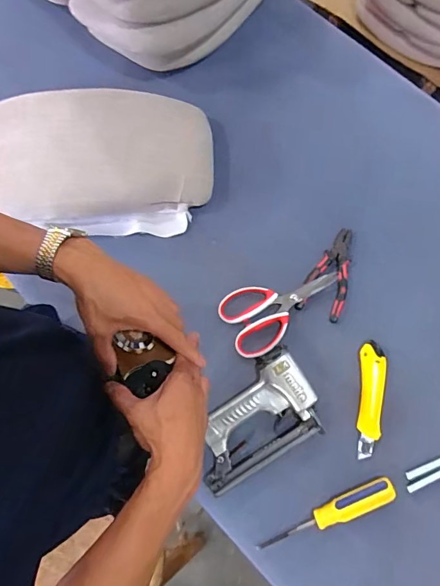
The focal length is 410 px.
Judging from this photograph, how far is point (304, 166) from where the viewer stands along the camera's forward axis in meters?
0.759

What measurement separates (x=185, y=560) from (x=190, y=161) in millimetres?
983

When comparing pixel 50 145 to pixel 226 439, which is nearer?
pixel 226 439

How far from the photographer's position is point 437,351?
0.601 m

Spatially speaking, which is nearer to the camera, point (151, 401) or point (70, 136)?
point (151, 401)

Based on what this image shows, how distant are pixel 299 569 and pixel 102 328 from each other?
0.420m

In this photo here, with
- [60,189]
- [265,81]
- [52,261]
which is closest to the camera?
[52,261]

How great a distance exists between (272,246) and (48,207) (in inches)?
14.19

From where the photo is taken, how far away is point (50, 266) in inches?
16.92

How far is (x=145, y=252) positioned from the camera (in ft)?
2.277

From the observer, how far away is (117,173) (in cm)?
66.8

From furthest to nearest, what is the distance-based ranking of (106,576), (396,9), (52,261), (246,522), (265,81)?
(396,9) > (265,81) > (246,522) > (52,261) > (106,576)

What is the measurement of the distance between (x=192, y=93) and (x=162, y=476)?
0.655 meters

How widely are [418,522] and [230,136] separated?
691 mm

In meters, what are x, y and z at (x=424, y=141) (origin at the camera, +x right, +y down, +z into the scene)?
(0.383, -0.286, 0.727)

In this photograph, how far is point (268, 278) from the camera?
26.00 inches

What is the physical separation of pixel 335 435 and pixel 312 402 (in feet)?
0.219

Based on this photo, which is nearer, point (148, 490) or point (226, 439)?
point (148, 490)

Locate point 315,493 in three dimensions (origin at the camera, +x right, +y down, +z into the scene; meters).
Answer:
(0.135, 0.279, 0.581)

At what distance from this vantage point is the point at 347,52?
78.6cm

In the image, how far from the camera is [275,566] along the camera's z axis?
22.32 inches

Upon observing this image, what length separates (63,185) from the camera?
65.5 centimetres

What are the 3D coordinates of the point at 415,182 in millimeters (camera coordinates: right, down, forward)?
(362, -206, 720)
